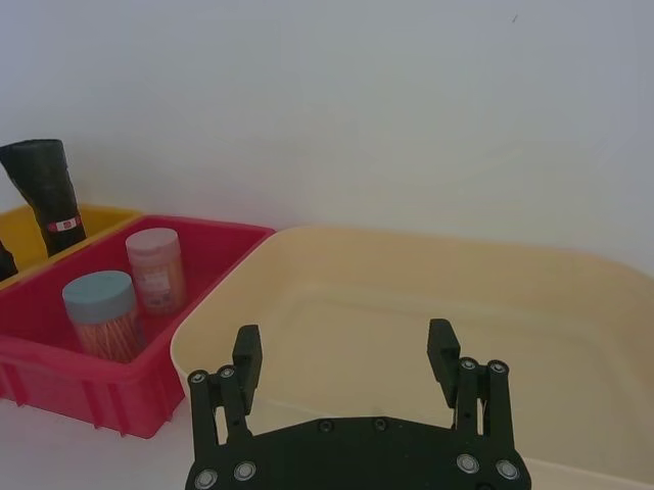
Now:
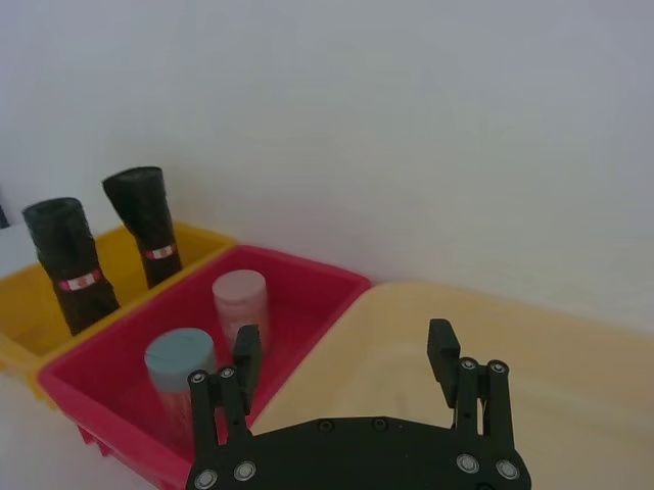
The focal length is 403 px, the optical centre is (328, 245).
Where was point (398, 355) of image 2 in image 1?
[305, 293]
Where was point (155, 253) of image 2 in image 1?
[59, 225]
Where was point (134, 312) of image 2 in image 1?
[42, 271]
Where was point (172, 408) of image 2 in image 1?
[94, 344]
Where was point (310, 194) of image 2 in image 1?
[213, 158]
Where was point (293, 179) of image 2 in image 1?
[197, 145]
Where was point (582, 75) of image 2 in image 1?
[420, 38]
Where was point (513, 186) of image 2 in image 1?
[383, 131]
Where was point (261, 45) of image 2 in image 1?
[158, 18]
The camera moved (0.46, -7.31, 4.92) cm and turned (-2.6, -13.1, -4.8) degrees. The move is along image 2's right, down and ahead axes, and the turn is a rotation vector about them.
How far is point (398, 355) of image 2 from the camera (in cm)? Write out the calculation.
In image 1: (305, 293)
Lens distortion: small
Corrected for the turn = (305, 293) rotated by (2.6, 13.1, 4.8) degrees = (394, 277)
Shift in y = 277 - 355 = -78 px
Pixels from centre = 277 - 245 = 32 px
Depth = (focal length * move down - pixels from centre * move ahead) / shift = (403 * (-7.31) - 32 * 4.92) / (-78) = (-2945.93 - 157.44) / (-78) = -3103.37 / (-78) = 39.8 cm
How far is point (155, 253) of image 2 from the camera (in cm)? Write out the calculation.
In image 1: (59, 225)
Lens distortion: small
Corrected for the turn = (59, 225) rotated by (2.6, 13.1, 4.8) degrees = (178, 193)
Shift in y = 193 - 253 = -60 px
Pixels from centre = 193 - 245 = -52 px
Depth = (focal length * move down - pixels from centre * move ahead) / shift = (403 * (-7.31) - (-52) * 4.92) / (-60) = (-2945.93 - (-255.84)) / (-60) = -2690.09 / (-60) = 44.8 cm
